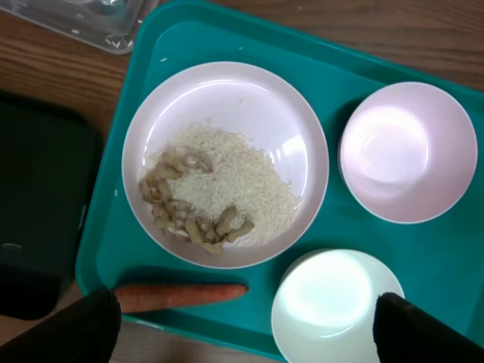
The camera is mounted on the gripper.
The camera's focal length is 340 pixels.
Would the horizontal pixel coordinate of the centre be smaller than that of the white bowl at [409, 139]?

yes

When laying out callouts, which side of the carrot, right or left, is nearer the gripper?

right

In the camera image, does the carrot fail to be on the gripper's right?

yes

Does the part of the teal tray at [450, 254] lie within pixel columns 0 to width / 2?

no

